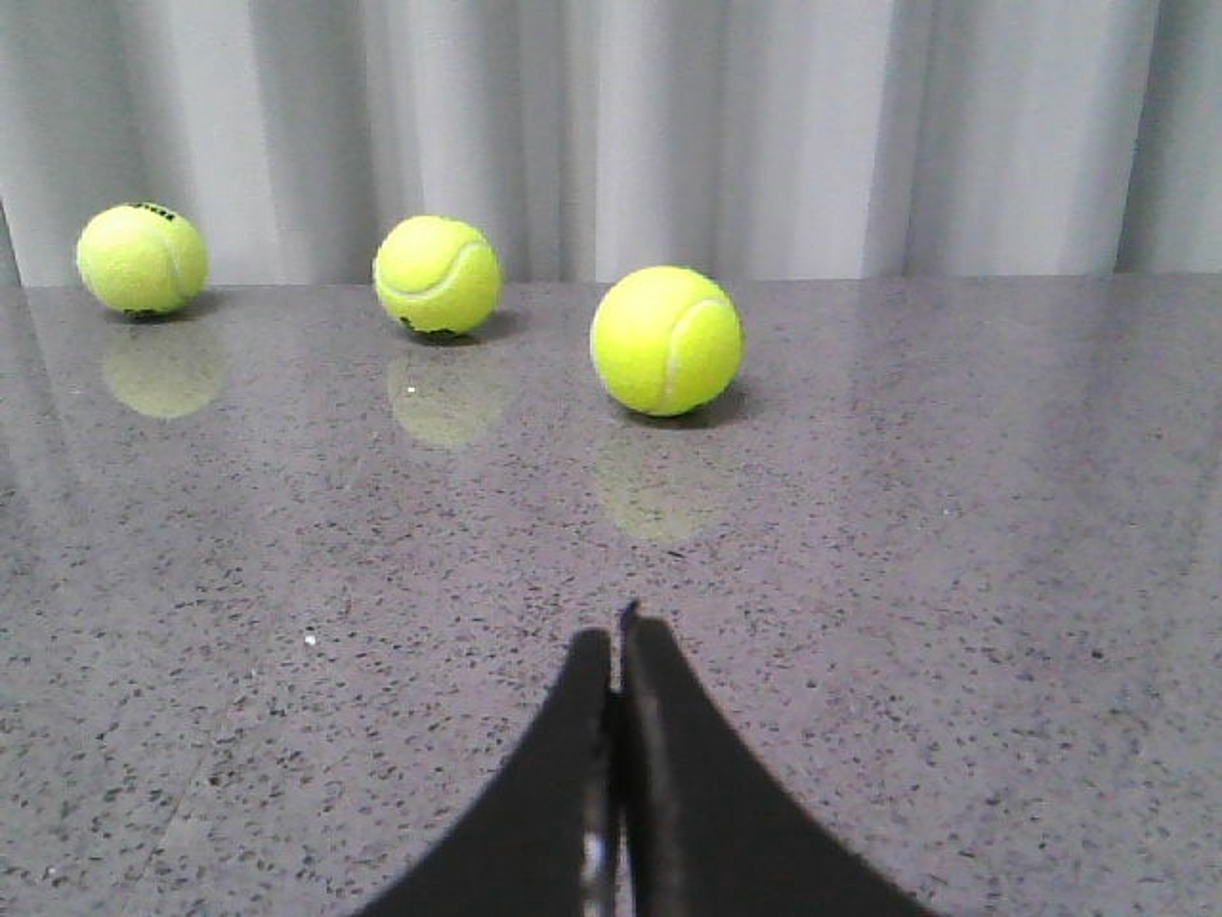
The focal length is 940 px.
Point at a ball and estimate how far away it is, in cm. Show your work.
Location: (663, 333)
Opposite edges: (590, 341), (741, 341)
Span in pixels = 741 - 590 = 151 px
Physical span ≈ 6.6 cm
Depth = focal length × physical span / span in pixels = 940 × 6.6 / 151 = 41.1 cm
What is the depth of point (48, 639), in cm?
27.7
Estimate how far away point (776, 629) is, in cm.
28.1
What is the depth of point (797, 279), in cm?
65.9
